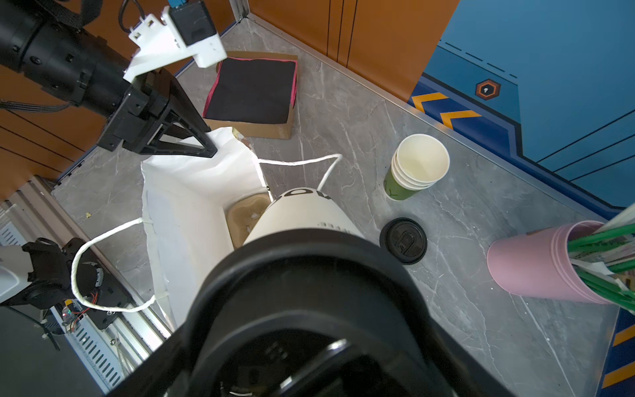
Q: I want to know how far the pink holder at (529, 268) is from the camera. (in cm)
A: 37.4 cm from the camera.
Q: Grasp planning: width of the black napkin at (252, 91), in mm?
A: I'd put it at 196 mm.
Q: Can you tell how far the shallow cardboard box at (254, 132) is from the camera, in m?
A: Somewhere near 0.554 m.
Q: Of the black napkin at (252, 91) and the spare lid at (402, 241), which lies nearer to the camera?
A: That's the spare lid.
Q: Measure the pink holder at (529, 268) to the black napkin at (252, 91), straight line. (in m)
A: Looks like 0.659 m.
